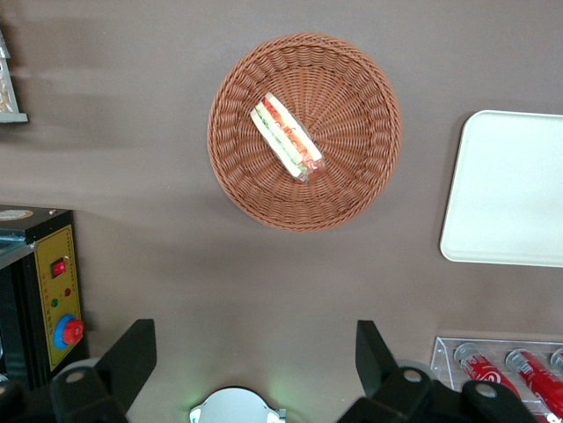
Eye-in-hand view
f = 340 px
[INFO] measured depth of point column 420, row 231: 0.617 metres.
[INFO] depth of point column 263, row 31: 0.526 metres.
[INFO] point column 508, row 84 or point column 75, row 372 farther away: Point column 508, row 84.
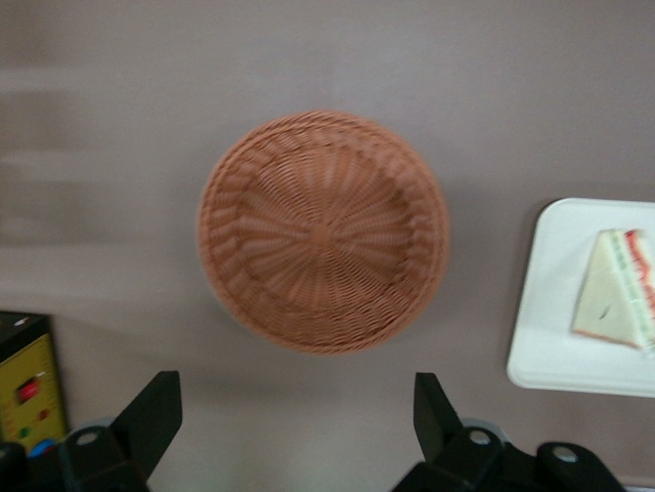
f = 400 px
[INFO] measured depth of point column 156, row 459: 0.126 metres.
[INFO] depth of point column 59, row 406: 0.609 metres.
